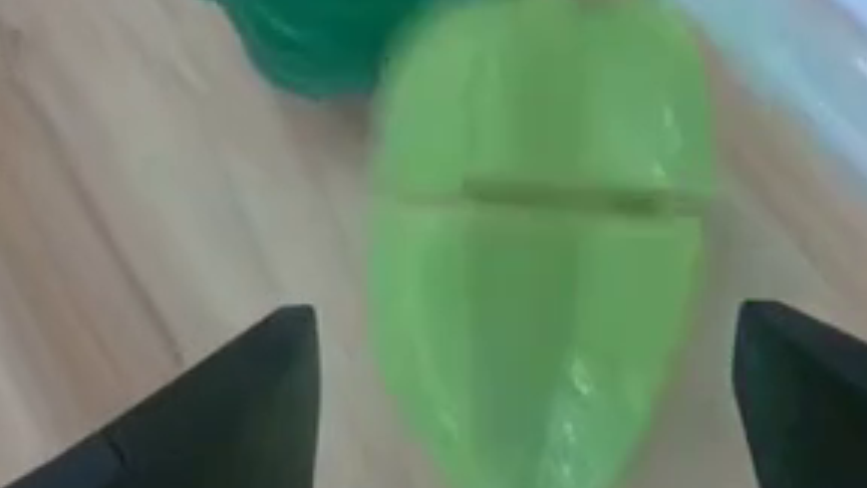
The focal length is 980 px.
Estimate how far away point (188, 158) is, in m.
0.19
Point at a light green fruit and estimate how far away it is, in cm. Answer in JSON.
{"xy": [543, 167], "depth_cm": 13.5}
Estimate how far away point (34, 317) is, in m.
0.19
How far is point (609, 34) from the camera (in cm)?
14.0
